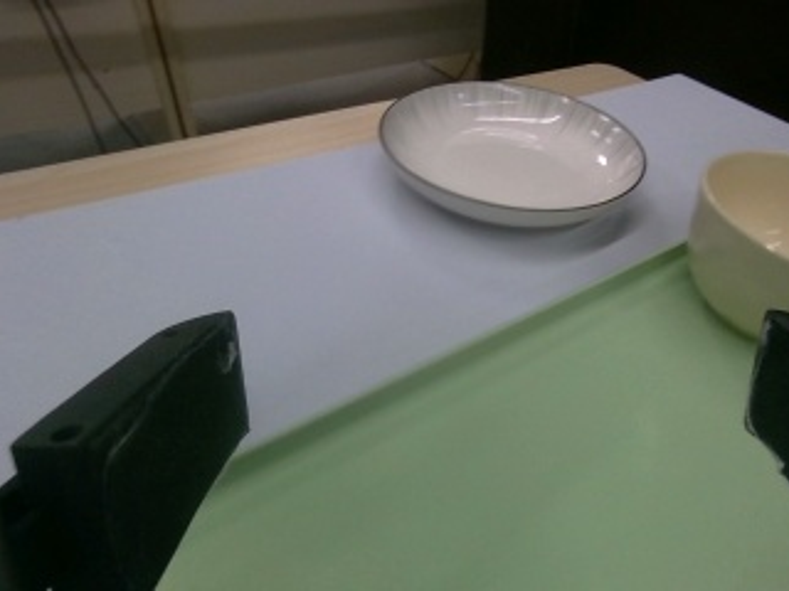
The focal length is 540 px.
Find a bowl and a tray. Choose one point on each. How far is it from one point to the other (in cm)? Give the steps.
Bowl: at (504, 151), depth ≈ 39.5 cm
Tray: at (551, 464), depth ≈ 21.1 cm
Offset in the image plane ≈ 17.3 cm
Depth offset = 39.5 − 21.1 = 18.4 cm
Total distance = √(offset in the image plane² + depth offset²) = √(17.3² + 18.4²) = 25.3 cm
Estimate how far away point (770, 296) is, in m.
0.233
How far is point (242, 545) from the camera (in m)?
0.178
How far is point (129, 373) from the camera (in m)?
0.068
